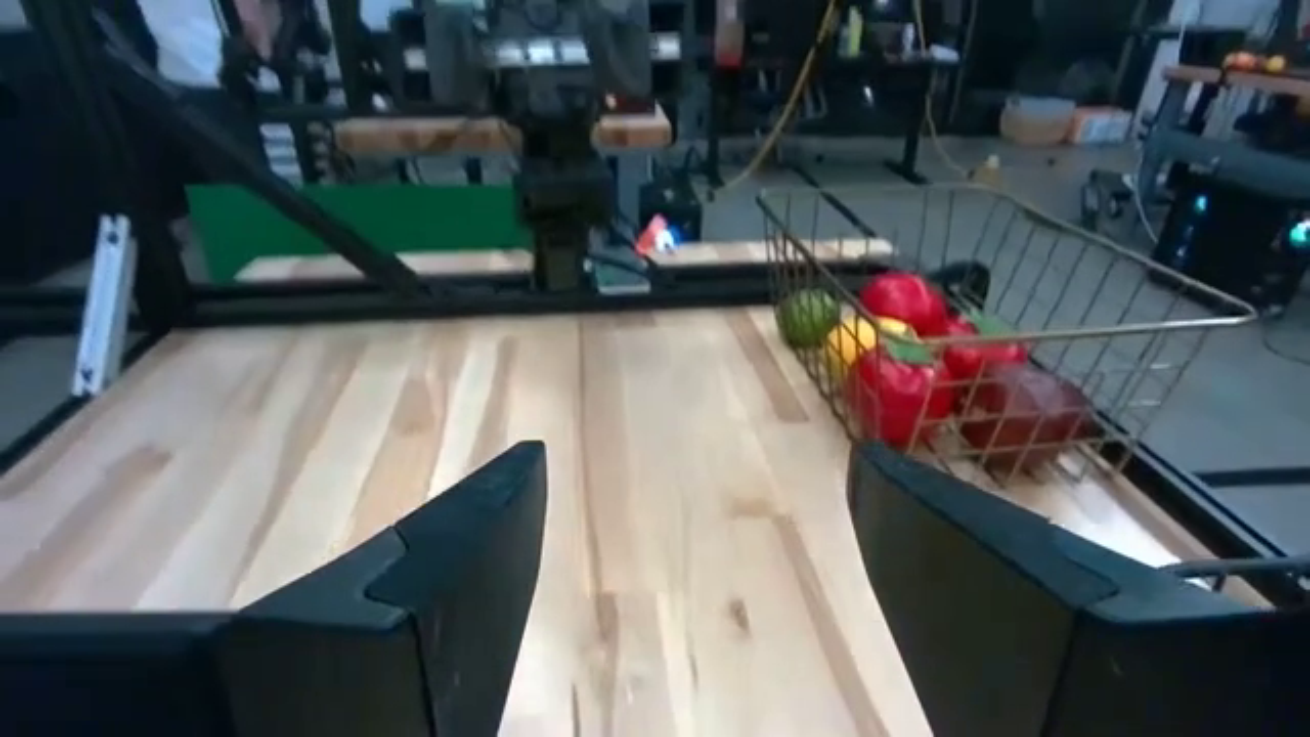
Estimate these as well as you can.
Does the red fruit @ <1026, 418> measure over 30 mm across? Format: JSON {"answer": true}
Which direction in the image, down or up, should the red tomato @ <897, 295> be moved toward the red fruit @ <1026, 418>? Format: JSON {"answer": "down"}
